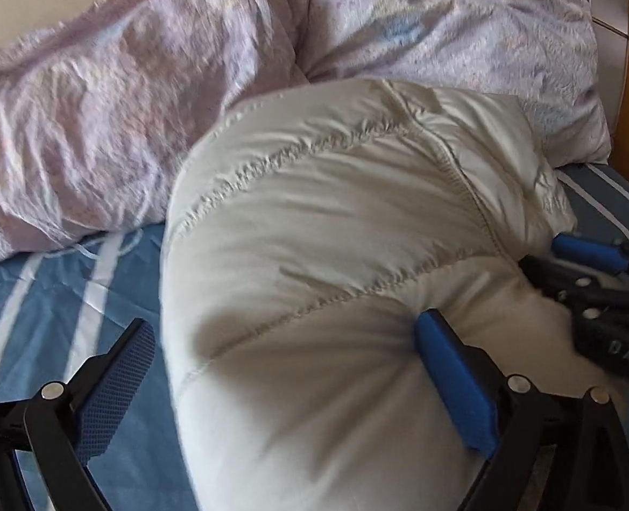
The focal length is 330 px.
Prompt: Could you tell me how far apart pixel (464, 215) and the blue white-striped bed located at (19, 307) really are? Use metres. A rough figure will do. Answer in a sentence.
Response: The distance is about 0.44 meters.

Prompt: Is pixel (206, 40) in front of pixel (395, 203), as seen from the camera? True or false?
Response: False.

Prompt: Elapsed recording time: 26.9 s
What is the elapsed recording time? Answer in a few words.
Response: 26.9 s

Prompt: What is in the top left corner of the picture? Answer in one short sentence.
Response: It is a soft, pillow-like item in a pale pink and lilac mottled fabric.

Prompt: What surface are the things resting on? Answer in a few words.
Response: A bed with a blue, white-striped cover

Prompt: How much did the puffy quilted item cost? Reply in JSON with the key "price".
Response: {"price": "can't tell from the photo"}

